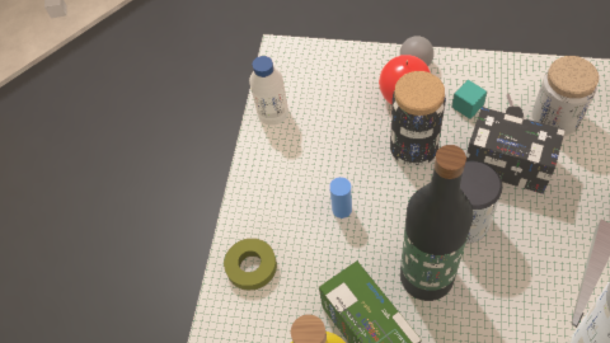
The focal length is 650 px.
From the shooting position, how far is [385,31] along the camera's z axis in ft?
6.423

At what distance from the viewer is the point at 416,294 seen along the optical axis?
857mm

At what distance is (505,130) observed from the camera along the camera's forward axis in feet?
3.002

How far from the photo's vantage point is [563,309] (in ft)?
2.765

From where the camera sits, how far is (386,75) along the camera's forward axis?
3.267ft

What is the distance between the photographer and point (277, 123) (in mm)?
1044

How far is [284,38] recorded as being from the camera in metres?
1.142

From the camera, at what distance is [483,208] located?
2.679ft

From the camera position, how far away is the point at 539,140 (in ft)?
2.956
